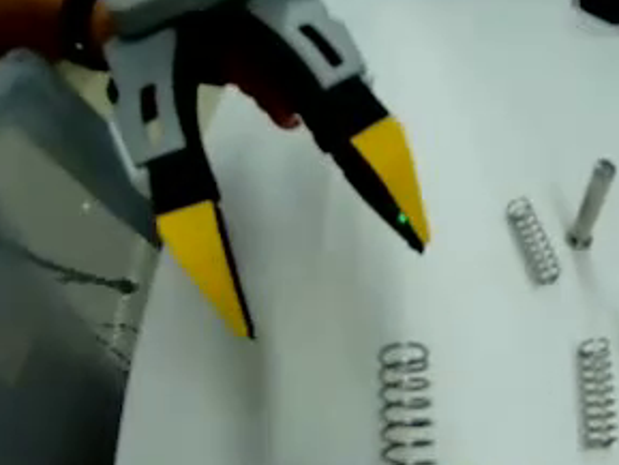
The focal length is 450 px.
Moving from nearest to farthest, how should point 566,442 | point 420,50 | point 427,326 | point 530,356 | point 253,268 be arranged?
point 566,442 < point 530,356 < point 427,326 < point 253,268 < point 420,50

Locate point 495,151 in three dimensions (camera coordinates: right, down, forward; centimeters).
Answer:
(12.4, -5.7, 28.3)

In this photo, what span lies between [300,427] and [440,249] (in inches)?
4.73

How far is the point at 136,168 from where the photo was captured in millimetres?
153

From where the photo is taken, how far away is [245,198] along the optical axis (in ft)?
0.973

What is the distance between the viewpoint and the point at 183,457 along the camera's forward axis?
19.2 centimetres

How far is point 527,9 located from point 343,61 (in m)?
0.414

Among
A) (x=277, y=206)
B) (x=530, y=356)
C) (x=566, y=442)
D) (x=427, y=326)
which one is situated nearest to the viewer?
(x=566, y=442)

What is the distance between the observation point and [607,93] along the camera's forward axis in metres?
0.312

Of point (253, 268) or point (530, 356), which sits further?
point (253, 268)

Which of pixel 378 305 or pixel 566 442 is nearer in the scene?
pixel 566 442

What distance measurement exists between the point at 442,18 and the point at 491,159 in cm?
24.9

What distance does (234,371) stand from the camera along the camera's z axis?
0.216m

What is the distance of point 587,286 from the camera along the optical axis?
0.204 meters

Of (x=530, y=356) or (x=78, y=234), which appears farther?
(x=78, y=234)

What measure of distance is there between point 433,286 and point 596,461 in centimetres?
12.0

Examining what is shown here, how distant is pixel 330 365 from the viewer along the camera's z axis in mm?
208

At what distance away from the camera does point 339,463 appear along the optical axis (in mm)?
176

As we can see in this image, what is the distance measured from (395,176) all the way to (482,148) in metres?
0.164

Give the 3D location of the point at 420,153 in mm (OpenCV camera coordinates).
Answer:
(73, -54, 294)

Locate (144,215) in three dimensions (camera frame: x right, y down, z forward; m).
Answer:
(-0.118, -0.013, 0.305)

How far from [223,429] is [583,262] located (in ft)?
0.683

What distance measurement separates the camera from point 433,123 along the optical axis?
31.4 cm
